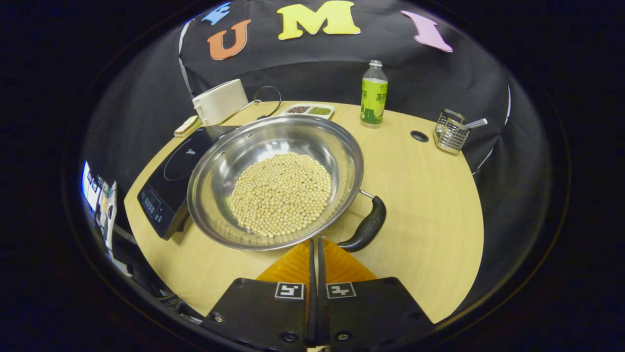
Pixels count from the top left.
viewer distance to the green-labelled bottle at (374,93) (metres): 0.297
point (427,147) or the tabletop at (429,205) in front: tabletop at (429,205)
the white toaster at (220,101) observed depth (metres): 0.443
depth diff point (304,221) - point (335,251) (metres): 0.099
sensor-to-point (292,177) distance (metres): 0.261
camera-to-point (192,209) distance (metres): 0.176
